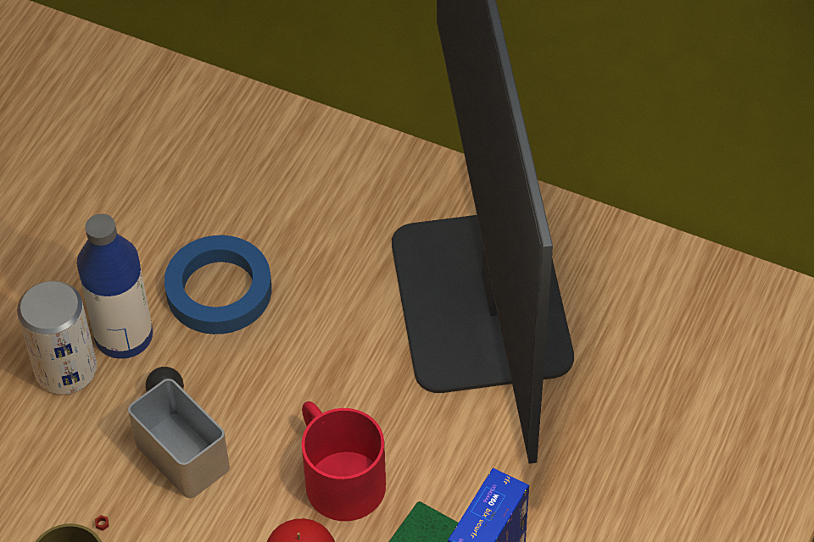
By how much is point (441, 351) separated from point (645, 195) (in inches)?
45.22

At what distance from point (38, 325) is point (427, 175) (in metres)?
0.498

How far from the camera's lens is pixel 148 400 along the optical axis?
2190 mm

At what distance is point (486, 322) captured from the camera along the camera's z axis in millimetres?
2294

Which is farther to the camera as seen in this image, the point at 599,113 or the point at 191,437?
the point at 599,113

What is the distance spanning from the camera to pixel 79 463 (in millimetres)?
2211

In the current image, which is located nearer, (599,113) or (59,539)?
(59,539)

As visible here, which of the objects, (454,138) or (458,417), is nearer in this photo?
(458,417)

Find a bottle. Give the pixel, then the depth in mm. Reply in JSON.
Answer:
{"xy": [114, 290], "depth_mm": 2183}

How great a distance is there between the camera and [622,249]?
2.360 metres

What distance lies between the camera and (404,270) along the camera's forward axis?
7.659 feet

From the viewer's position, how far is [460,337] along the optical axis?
228.3cm

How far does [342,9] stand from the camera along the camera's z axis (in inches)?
141.17

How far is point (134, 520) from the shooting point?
217.2 cm

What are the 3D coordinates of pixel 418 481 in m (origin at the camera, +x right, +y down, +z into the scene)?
(0.012, 0.215, 2.194)

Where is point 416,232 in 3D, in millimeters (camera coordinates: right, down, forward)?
(11, -42, 2364)

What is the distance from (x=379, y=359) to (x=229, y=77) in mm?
432

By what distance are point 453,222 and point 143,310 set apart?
0.361 metres
